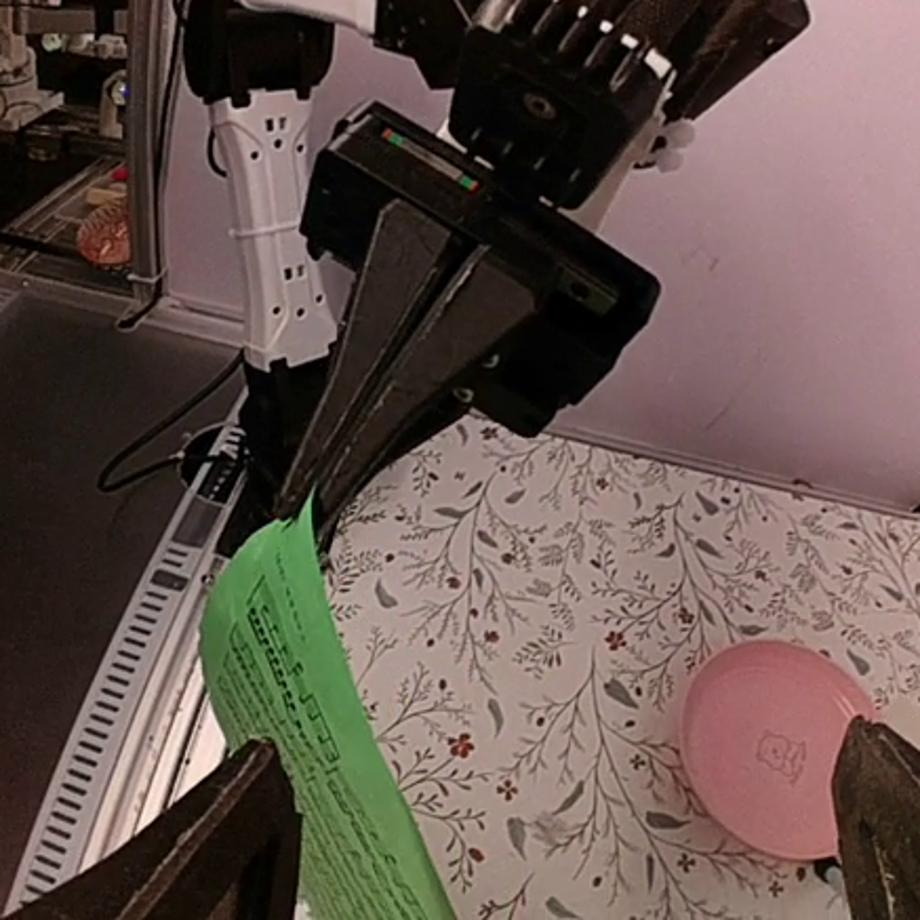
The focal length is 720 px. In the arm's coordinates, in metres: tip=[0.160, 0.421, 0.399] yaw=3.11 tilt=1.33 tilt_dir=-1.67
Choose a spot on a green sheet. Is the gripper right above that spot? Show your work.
Green sheet: at (272, 655)
Going straight down, the gripper lands: below the image
Error right in the image ≈ -0.057 m
Error up in the image ≈ 0.047 m
Image right, in the arm's axes = (cos(yaw), sin(yaw)) = (cos(3.11), sin(3.11)) = (-1.000, 0.032)
Image up, in the arm's axes = (-sin(yaw), cos(yaw)) = (-0.032, -1.000)
Move = error right * image right + error up * image up = -0.057 * (-1.000, 0.032) + 0.047 * (-0.032, -1.000) = (0.055, -0.049) m
Target = tip + move = (0.160, 0.421) + (0.055, -0.049) = (0.215, 0.372) m
Length of the move = sqrt(0.055^2 + (-0.049)^2) = 0.074 m
Lined up (within 0.02 m)? 0.074 >= 0.02, so no
